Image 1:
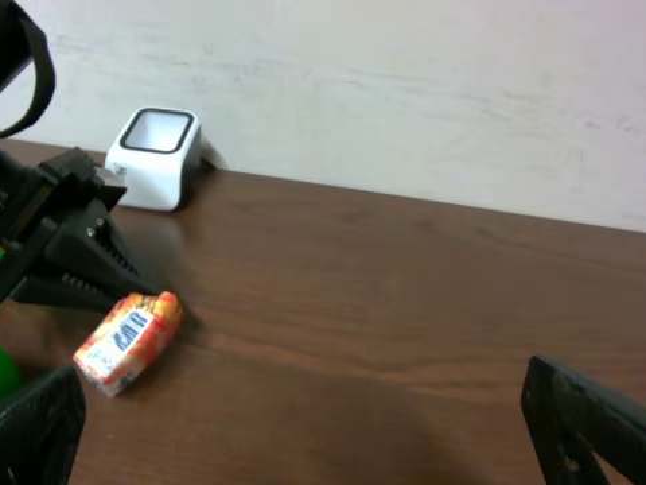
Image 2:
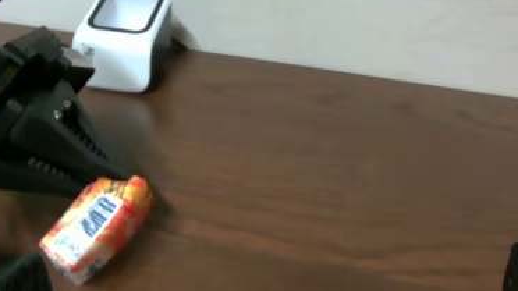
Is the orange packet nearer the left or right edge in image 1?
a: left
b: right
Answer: a
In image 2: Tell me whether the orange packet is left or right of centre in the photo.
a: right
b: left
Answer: b
